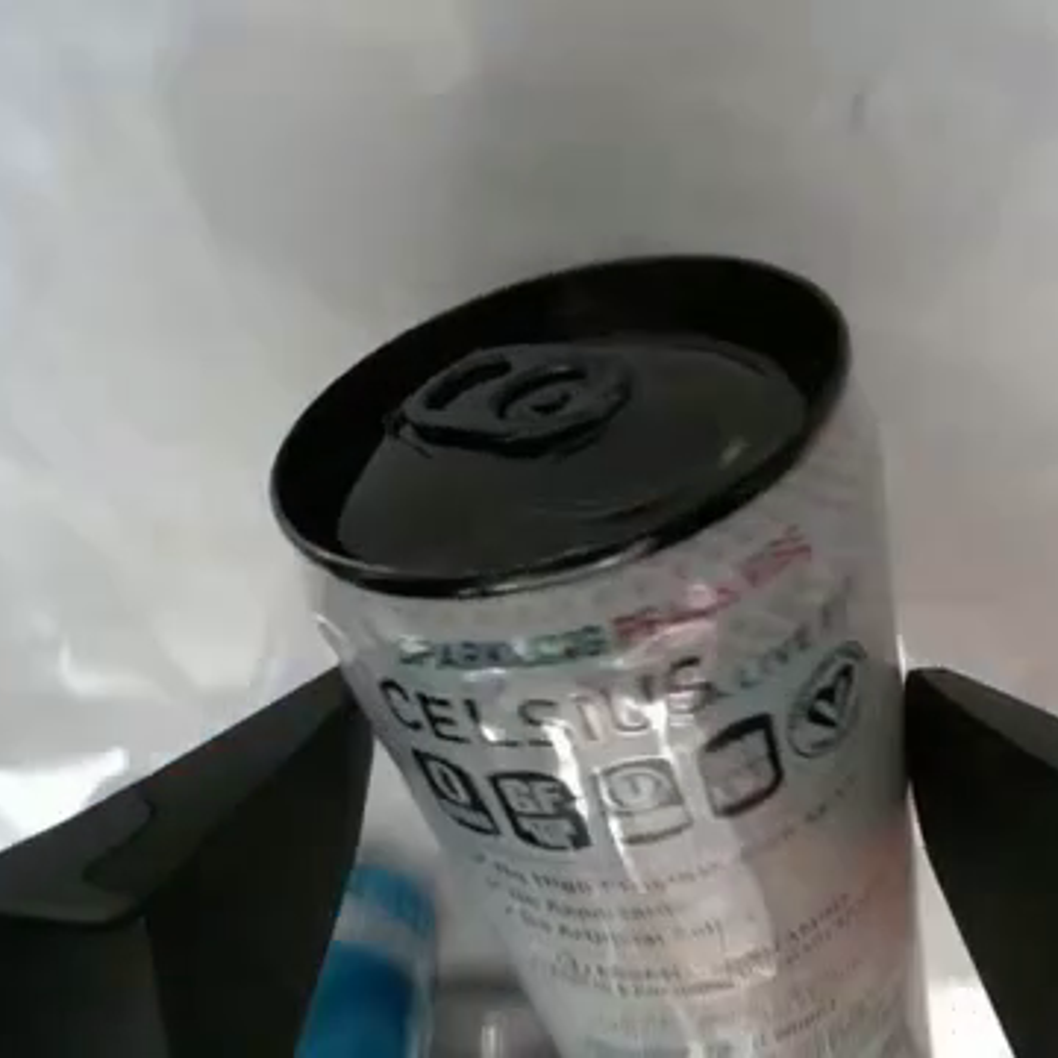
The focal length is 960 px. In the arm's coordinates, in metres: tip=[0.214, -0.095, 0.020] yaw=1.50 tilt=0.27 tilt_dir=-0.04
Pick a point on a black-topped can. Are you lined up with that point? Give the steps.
Black-topped can: pixel (689, 809)
Spot straight below the gripper: (625, 705)
Error right in the picture: about 0.003 m
Error up in the picture: about 0.016 m, ignoring height (the point only appears below the landing spot because of the viewpoint)
Picture right, in the arm's axes = (cos(yaw), sin(yaw)) = (cos(1.50), sin(1.50)) = (0.071, 0.997)
Picture up, in the arm's axes = (-sin(yaw), cos(yaw)) = (-0.997, 0.071)
Move = error right * picture right + error up * picture up = 0.003 * (0.071, 0.997) + 0.016 * (-0.997, 0.071) = (-0.016, 0.004) m
Goal = tip + move = (0.214, -0.095) + (-0.016, 0.004) = (0.198, -0.091) m
Distance to move = sqrt((-0.016)^2 + 0.004^2) = 0.016 m
Lined up (within 0.02 m)? 0.016 < 0.02, so yes
